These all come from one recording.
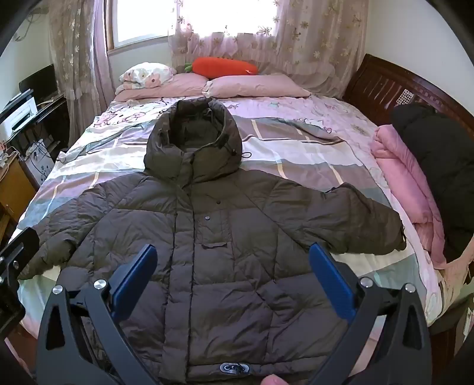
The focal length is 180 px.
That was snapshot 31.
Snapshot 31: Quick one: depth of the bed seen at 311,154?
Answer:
about 616mm
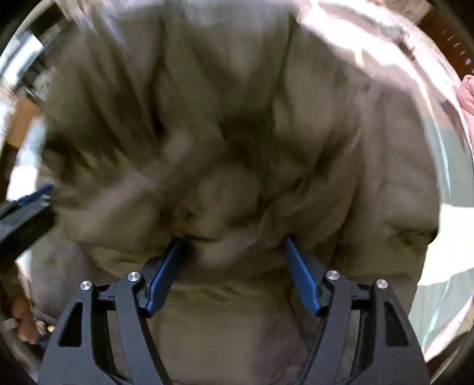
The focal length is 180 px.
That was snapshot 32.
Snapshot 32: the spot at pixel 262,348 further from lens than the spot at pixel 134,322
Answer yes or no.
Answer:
yes
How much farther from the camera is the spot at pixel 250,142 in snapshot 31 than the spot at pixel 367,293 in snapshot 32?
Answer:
575mm
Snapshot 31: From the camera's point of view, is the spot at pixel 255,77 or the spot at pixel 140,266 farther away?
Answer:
the spot at pixel 255,77
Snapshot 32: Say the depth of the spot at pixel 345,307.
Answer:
about 53mm
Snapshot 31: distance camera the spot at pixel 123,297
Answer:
about 61mm
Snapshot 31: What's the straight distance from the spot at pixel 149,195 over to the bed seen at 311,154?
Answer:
about 552mm
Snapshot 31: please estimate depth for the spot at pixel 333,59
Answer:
about 1041mm
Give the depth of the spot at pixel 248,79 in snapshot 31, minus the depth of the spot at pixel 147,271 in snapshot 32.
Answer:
940mm
